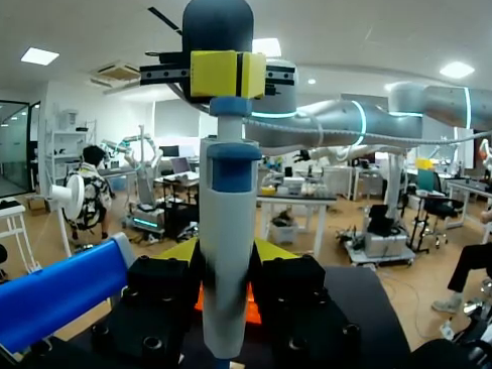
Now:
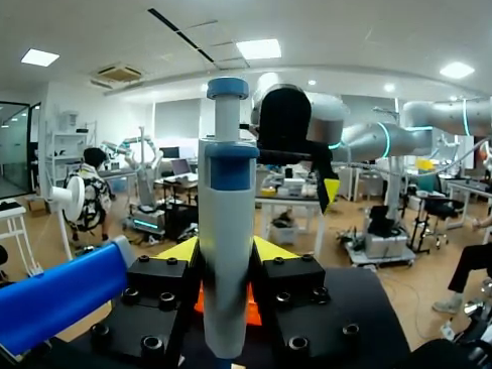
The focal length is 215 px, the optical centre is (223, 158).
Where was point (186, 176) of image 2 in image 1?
[185, 175]
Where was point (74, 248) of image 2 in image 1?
[73, 247]
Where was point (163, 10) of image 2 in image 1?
[163, 9]
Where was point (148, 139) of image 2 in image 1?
[148, 138]
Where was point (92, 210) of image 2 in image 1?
[92, 208]
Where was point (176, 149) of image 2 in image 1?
[176, 148]
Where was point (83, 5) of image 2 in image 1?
[82, 4]
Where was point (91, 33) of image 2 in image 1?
[90, 32]
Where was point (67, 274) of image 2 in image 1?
[65, 271]
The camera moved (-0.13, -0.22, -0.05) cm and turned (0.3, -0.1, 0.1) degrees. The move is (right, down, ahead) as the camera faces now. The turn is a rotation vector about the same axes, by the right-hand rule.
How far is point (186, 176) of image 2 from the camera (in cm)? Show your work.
Match in image 1: (185, 175)
Lens distortion: small
Without the rotation = (185, 175) rotated by (-0.3, 0.1, -0.1) degrees = (185, 176)
Parallax in x = 185 - 186 = -1 px, too small to triangulate
Depth by eye ≈ 263.2 cm
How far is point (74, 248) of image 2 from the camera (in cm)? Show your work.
Match in image 1: (73, 247)
Lens distortion: too large to triangulate
Depth by eye ≈ 183.4 cm
